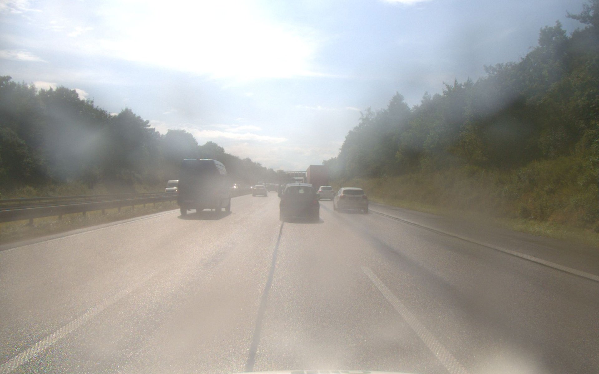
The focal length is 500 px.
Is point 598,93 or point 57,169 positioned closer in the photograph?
point 598,93

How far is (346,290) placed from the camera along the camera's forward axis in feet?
24.1

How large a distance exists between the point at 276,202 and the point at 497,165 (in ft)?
73.0

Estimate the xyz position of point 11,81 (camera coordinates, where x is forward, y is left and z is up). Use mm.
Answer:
(75537, 43886, 14701)

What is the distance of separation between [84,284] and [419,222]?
614 inches

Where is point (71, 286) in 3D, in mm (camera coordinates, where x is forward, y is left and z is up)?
(7365, 3409, -1434)

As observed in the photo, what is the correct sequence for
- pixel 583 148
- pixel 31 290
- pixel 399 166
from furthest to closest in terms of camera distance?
pixel 399 166
pixel 583 148
pixel 31 290

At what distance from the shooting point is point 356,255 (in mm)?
10946

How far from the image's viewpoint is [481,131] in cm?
3813

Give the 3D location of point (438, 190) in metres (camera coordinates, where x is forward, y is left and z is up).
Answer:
(42.38, -11.26, -0.56)

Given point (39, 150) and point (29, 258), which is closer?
point (29, 258)

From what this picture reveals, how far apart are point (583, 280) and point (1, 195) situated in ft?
173

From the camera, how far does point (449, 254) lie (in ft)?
37.1

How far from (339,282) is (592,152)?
23.0m

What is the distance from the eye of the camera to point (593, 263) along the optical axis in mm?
10278

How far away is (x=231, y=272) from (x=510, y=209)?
21410 mm

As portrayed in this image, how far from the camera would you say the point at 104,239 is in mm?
14187

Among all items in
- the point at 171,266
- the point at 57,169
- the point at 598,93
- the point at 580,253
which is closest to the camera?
the point at 171,266

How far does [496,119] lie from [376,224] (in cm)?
2050

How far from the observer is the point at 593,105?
82.8 feet

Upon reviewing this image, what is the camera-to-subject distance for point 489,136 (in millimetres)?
36287

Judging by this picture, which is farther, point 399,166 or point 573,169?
point 399,166

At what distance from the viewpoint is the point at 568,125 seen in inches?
1208
